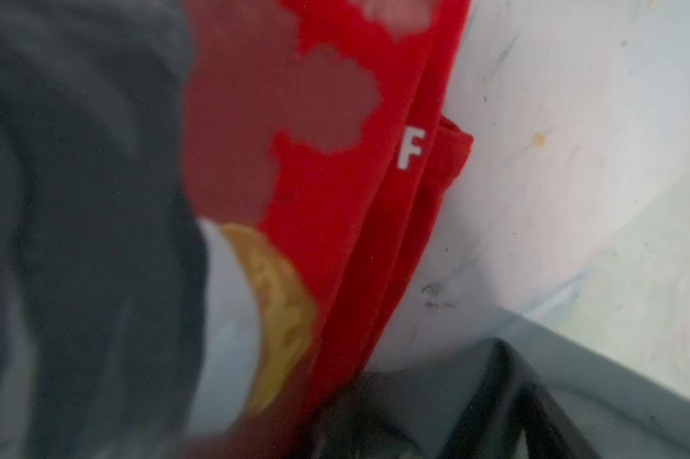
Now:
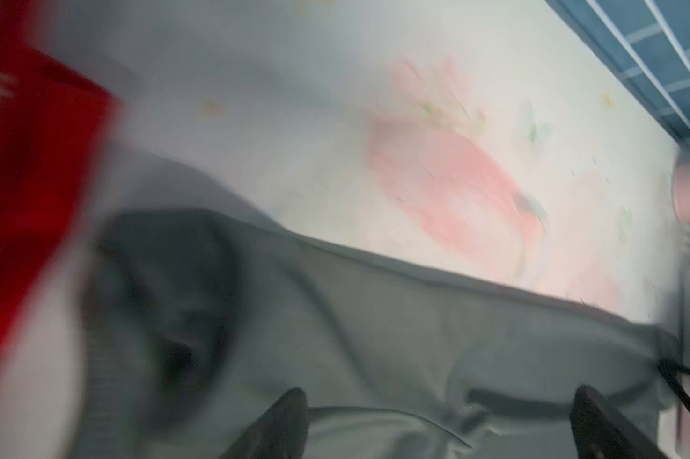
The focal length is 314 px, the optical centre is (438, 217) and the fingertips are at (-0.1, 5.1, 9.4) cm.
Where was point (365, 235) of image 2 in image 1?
[686, 318]
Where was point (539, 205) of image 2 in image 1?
out of view
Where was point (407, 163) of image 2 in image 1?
out of view
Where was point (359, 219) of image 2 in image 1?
[682, 294]
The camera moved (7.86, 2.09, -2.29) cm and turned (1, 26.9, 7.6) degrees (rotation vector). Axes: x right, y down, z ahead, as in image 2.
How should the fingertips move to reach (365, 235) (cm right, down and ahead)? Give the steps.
In image 1: (686, 318)
Lens distortion: small
Corrected for the turn = (686, 318) rotated by (-1, -26.9, -7.6) degrees = (511, 284)
Shift in x = 511 − 365 = 146 px
Pixels from centre = 511 − 438 = 73 px
Depth = (focal length × move right − pixels from centre × move ahead) / shift = (314 × 7.86 − 73 × (-2.29)) / 146 = (2468.04 − (-167.17)) / 146 = 2635.21 / 146 = 18.0 cm
Right of the camera = (x − centre x) × depth / focal length = (365 − 438) × 18.0 / 314 = -4.2 cm
Down from the camera = (y − centre y) × depth / focal length = (235 − 217) × 18.0 / 314 = 1.0 cm
From the fingertips = (right, down, depth) − fingertips = (-4.2, 1.0, 18.0) − (-0.1, 5.1, 9.4) = (-4.1, -4.1, 8.6) cm
Between the fingers? no
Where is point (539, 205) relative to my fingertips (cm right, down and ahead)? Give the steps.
In image 1: out of view, so can't triangulate
Estimated depth ≈ 28.5 cm
Right of the camera = (x − centre x) × depth / focal length = (539 − 438) × 28.5 / 314 = 9.2 cm
Down from the camera = (y − centre y) × depth / focal length = (205 − 217) × 28.5 / 314 = -1.1 cm
From the fingertips = (right, down, depth) − fingertips = (9.2, -1.1, 28.5) − (-0.1, 5.1, 9.4) = (9.3, -6.2, 19.1) cm
Between the fingers? no
